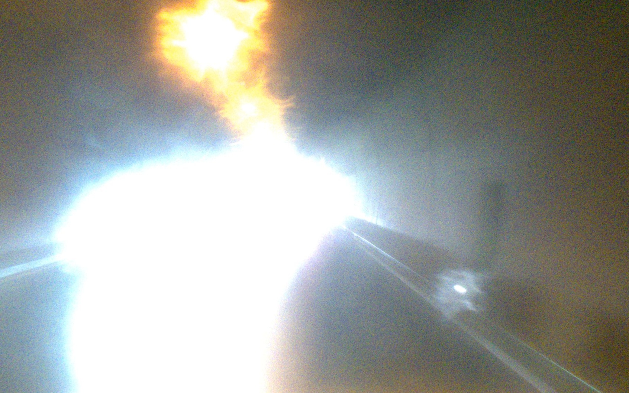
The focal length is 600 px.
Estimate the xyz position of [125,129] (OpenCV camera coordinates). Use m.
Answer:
(-7.24, -2.45, 22.89)

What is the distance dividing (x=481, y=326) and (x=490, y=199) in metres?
5.67

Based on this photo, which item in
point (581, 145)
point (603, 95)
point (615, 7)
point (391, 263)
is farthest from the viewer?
point (391, 263)

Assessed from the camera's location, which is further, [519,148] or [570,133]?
[519,148]

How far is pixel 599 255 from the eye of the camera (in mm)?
7418

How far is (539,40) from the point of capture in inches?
348

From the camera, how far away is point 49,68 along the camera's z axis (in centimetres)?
1453

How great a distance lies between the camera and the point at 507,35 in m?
9.94

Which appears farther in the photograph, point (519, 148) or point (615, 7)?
point (519, 148)

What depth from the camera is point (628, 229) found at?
22.6 feet

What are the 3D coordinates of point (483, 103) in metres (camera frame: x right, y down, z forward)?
(3.33, -1.75, 11.83)

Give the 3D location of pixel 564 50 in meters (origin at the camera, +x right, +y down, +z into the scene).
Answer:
(3.42, -1.91, 8.25)

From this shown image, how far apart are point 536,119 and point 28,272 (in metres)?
9.39

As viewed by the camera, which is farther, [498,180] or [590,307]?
[498,180]

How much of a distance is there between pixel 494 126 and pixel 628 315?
535cm

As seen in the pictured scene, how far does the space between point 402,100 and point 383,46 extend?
13.3 ft

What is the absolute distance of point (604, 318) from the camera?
6732 millimetres

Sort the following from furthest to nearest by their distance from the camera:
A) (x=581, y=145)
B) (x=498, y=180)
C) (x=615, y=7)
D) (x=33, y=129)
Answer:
(x=33, y=129)
(x=498, y=180)
(x=581, y=145)
(x=615, y=7)

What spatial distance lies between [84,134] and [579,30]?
600 inches

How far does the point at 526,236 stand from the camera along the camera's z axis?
9.65 meters

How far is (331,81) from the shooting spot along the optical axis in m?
19.8

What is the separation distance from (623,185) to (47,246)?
44.1ft

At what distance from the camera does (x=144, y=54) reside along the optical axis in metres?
15.7
